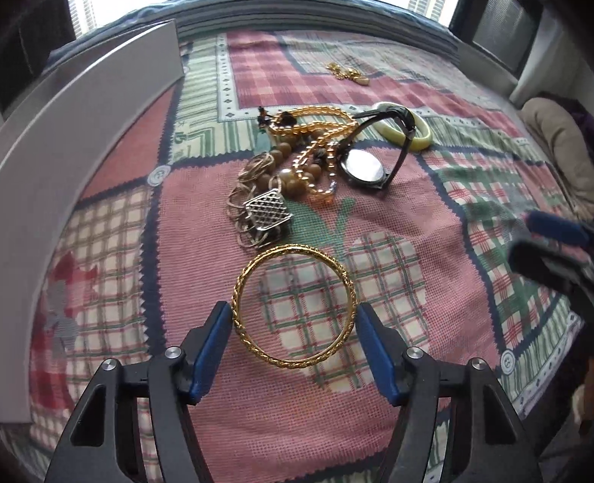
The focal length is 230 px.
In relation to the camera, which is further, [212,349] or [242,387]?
[242,387]

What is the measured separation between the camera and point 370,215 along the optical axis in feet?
0.545

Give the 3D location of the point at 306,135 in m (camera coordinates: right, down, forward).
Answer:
(0.008, -0.093, 0.191)

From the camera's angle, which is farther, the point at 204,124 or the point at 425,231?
the point at 204,124

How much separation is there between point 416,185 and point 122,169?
0.273m

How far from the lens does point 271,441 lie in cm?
9.2

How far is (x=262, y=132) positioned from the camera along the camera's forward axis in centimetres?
19.3

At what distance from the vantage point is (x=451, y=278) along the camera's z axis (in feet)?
0.487

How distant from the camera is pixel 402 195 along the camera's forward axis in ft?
0.594

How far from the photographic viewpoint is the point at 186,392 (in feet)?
0.192

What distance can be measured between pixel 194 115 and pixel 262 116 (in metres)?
0.081

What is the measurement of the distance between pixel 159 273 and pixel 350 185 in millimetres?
152

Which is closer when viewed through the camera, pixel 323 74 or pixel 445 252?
pixel 445 252

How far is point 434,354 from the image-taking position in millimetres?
119

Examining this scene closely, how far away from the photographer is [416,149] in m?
0.209

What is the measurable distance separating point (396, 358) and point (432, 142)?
0.814 feet

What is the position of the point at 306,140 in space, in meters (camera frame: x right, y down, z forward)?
(0.008, -0.088, 0.190)
